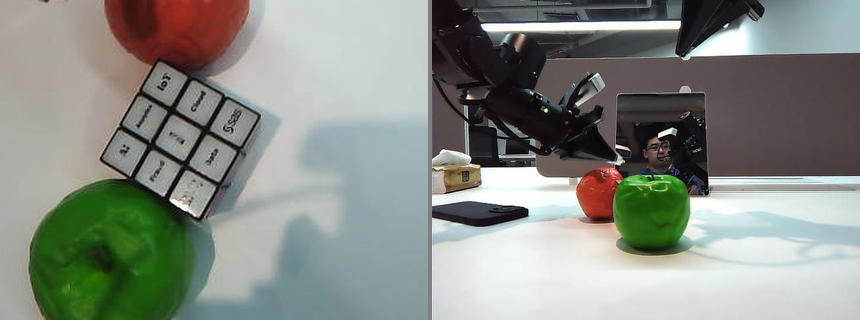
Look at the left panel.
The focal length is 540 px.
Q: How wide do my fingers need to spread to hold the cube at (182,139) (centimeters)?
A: Measured across, the cube at (182,139) comes to 5.8 centimeters.
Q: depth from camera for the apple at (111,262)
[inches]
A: The camera sees the apple at (111,262) at a depth of 9.5 inches.
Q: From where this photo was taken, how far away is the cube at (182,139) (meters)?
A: The camera is separated from the cube at (182,139) by 0.252 meters.
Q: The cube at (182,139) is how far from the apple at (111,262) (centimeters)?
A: As the crow flies, the apple at (111,262) to the cube at (182,139) is 6.5 centimeters.
